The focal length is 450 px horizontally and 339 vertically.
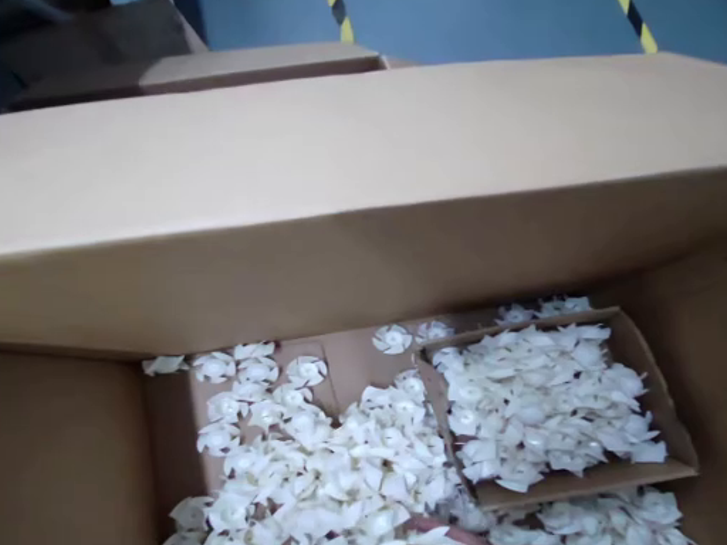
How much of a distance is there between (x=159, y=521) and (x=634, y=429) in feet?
1.624

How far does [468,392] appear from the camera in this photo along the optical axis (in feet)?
1.375

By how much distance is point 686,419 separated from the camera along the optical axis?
1.277 ft

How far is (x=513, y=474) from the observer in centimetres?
39.9

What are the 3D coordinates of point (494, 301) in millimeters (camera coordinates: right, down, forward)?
(154, 45, 519)

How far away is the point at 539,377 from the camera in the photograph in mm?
421

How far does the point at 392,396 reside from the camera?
468mm

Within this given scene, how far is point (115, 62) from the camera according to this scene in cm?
90.9

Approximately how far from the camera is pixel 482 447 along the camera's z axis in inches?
16.59

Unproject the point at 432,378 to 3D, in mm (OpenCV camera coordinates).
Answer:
(68, 139, 429)

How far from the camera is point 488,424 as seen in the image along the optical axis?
426 millimetres

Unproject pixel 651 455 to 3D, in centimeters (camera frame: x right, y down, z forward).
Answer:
(27.6, 23.3, 40.3)

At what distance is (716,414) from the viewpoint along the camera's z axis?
0.365 metres
